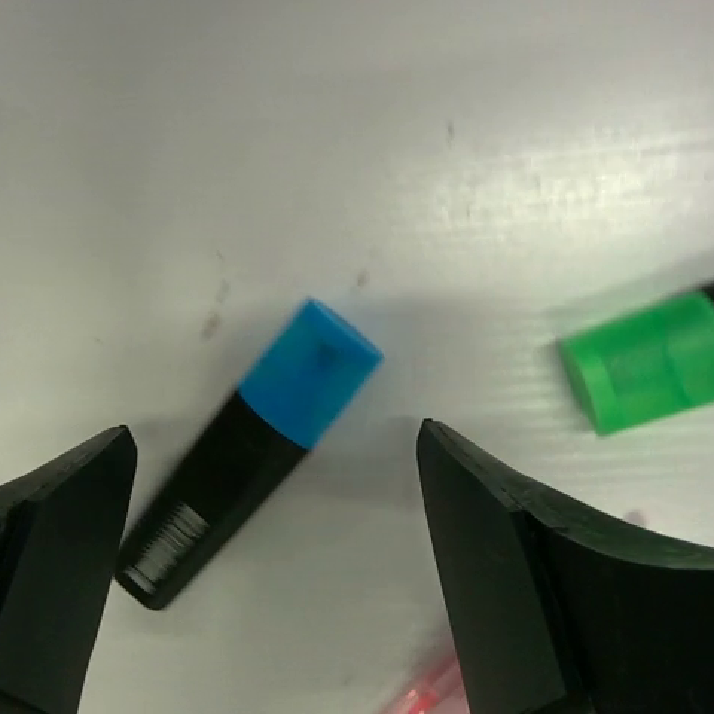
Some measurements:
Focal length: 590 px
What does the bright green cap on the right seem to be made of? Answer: Smooth plastic
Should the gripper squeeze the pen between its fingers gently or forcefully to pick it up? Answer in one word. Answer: Gently
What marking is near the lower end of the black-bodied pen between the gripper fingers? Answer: A pale, striped barcode-like patch
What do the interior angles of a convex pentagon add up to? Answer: The interior angles of a convex pentagon add up to 540 degrees.
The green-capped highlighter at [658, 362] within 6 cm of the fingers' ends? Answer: No.
